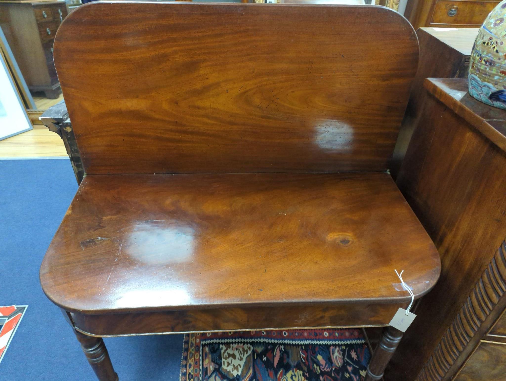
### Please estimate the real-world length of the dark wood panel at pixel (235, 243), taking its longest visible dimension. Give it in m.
Approximately 0.908 meters.

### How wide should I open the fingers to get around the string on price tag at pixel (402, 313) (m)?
Probably around 0.045 meters.

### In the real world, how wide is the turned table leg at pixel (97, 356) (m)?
0.054 meters

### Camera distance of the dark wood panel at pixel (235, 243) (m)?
1.058 meters, roughly.

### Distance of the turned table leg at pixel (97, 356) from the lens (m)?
1.088 meters, roughly.

